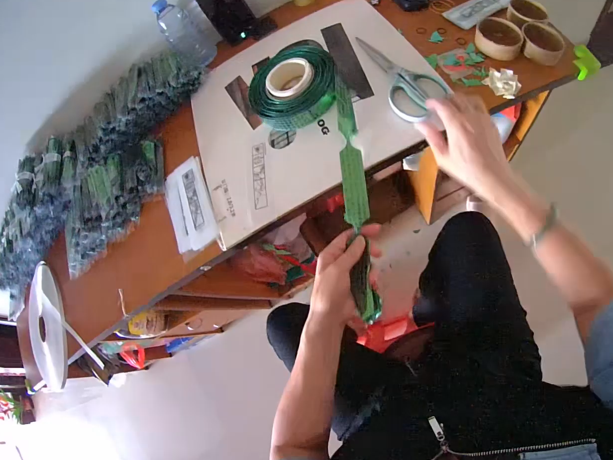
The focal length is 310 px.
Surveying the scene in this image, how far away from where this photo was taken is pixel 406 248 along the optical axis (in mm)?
1065

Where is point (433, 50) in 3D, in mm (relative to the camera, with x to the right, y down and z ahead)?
(195, -302, 410)

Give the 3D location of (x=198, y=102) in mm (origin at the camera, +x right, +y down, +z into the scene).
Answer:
(-224, -246, 540)

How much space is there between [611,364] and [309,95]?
1.598 feet

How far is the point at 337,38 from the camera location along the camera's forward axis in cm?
46.8

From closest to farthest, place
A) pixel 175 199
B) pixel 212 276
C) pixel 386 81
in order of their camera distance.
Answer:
pixel 386 81
pixel 175 199
pixel 212 276

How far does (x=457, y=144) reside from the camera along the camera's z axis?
282 mm

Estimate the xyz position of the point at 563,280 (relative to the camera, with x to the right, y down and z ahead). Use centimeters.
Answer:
(27.2, 5.7, 23.9)

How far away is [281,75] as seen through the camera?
1.545 ft

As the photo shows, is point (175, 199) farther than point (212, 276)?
No

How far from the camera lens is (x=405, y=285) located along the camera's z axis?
105.0cm

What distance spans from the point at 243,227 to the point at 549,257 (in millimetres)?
395

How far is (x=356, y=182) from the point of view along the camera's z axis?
1.279 ft

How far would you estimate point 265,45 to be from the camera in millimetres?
519

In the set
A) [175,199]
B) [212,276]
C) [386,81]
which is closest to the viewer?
[386,81]

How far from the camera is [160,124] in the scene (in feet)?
1.844

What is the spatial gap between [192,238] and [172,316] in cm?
52.2

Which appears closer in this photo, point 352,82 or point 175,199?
point 352,82

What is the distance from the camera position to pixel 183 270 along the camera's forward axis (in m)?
0.468

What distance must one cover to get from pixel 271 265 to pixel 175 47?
0.646m

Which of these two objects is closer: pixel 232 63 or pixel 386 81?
pixel 386 81

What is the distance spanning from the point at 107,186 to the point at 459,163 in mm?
616

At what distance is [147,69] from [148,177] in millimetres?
242
